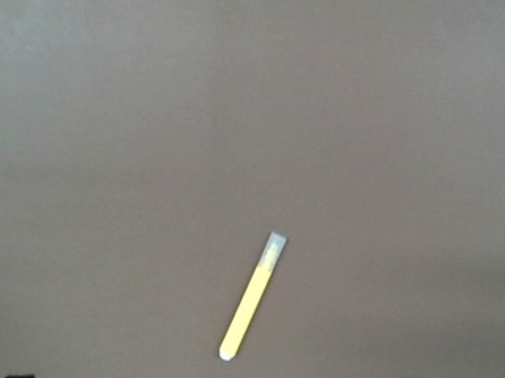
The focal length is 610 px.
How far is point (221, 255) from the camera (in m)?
0.586
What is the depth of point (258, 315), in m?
0.592
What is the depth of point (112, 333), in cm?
59.4
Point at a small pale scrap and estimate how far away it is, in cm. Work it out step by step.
Position in the image: (276, 243)
Edges: (223, 360), (279, 234)
Span in the image = √((279 − 223)² + (360 − 234)²) = 138 px
Physical span ≈ 13.5 cm
Depth = focal length × physical span ÷ span in the image = 610 × 13.5 ÷ 138 = 59.7 cm
